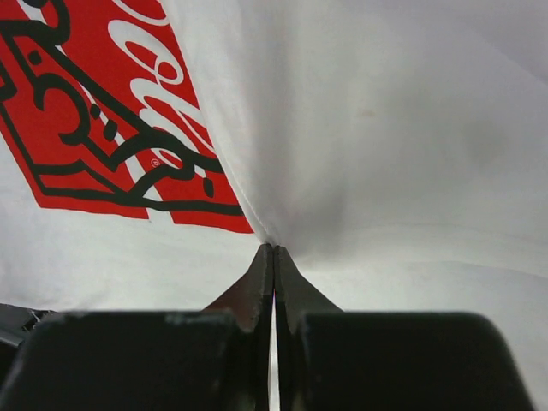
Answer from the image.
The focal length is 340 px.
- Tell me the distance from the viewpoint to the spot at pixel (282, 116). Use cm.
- That's 13.7 cm.
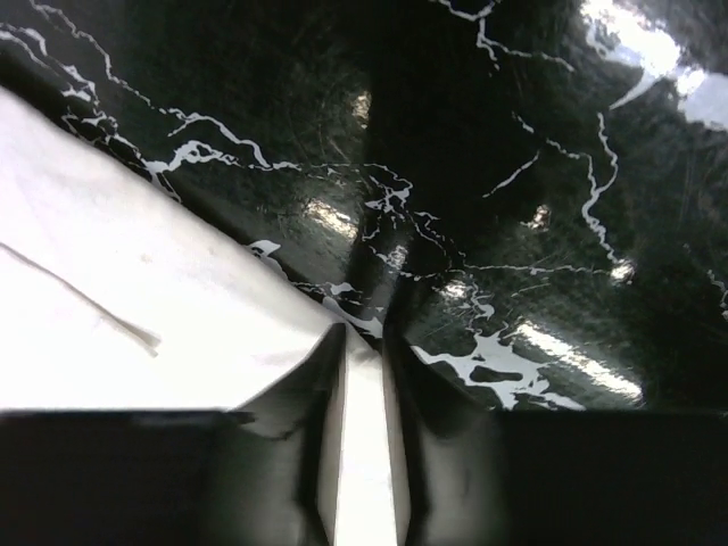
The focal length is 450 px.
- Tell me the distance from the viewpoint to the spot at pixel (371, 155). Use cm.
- That's 10.4 cm.
